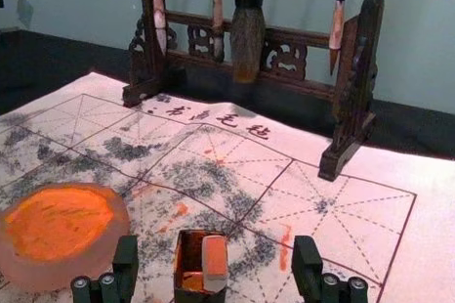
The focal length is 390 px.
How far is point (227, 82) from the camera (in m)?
0.50
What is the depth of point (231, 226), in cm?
27.9
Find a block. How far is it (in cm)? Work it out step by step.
Position in the image: (215, 257)
Edges: (201, 263), (227, 263)
Apparent size = 227 - 201 = 26 px
Real size ≈ 1.2 cm
Distance from the camera = focal length * real size / apparent size = 390 * 1.2 / 26 = 18.0 cm
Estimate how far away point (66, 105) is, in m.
0.48
